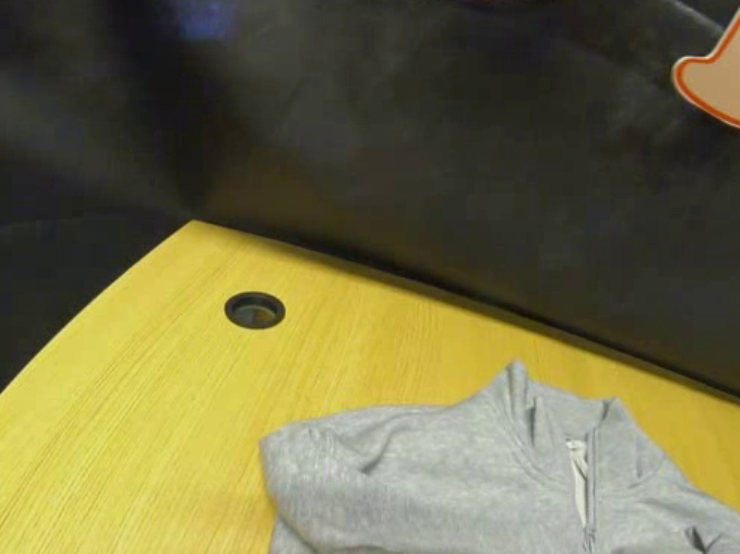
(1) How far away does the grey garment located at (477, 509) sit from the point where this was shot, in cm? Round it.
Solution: It's about 27 cm away.
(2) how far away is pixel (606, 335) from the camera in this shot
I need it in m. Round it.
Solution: Roughly 0.45 m.
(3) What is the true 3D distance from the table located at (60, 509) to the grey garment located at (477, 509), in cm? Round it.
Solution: Best guess: 27 cm.
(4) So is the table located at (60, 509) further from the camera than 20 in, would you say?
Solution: No.
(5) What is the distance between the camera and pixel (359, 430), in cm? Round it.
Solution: About 31 cm from the camera.
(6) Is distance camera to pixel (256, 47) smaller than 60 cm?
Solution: Yes.
